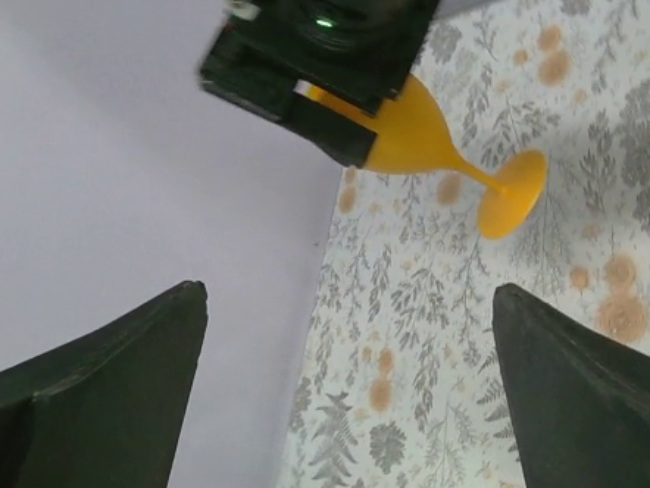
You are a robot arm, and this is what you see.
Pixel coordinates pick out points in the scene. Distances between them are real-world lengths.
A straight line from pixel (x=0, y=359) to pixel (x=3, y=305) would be 6.0 cm long.
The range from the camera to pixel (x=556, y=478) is 10.3 cm.
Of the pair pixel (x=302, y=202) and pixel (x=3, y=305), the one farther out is pixel (x=302, y=202).
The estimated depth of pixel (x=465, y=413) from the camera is 59.6 cm.
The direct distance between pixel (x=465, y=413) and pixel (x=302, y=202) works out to 41.0 cm.
